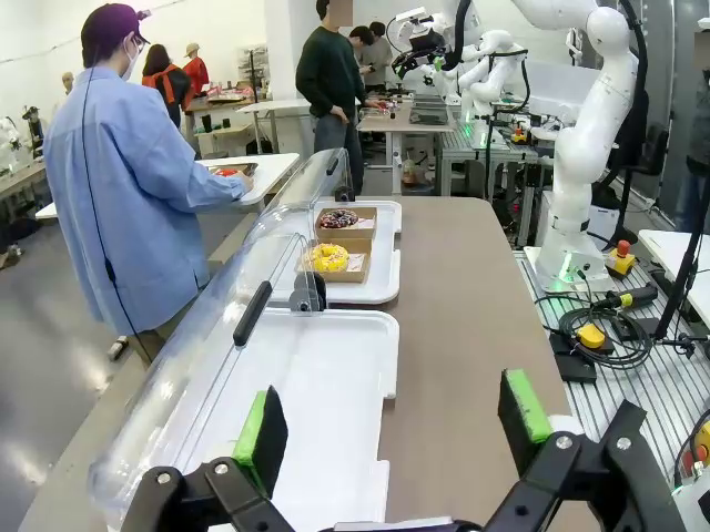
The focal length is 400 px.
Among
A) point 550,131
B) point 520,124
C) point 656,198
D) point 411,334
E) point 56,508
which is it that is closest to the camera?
point 411,334

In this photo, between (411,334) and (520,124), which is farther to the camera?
(520,124)

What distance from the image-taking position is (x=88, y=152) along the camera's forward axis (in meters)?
0.703

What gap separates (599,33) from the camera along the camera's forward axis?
662mm

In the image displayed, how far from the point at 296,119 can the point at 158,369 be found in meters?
3.775

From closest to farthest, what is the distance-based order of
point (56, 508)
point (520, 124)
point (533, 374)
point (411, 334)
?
point (533, 374) < point (411, 334) < point (56, 508) < point (520, 124)

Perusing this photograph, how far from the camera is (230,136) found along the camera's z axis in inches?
162.72

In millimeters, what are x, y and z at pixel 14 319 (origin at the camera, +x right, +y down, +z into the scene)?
(-2488, 358, 2181)

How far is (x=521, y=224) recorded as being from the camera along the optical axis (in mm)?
2430

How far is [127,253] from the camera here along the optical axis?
81.0 cm

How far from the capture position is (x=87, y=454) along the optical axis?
4.368 feet

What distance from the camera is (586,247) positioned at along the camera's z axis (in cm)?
94.0

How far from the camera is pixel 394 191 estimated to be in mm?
2456

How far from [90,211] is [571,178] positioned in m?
1.111

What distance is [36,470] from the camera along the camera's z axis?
122.8cm

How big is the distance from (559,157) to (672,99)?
3.048 metres

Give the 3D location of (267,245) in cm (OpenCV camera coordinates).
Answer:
(-11.8, -3.5, 54.4)

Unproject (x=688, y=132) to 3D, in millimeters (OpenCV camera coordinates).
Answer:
(2773, -1151, 2345)

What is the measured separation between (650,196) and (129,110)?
4210 millimetres

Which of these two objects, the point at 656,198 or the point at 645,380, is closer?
the point at 645,380

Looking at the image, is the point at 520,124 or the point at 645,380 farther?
the point at 520,124

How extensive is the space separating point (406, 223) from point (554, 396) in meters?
0.598

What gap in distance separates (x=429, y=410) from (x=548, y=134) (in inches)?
87.89
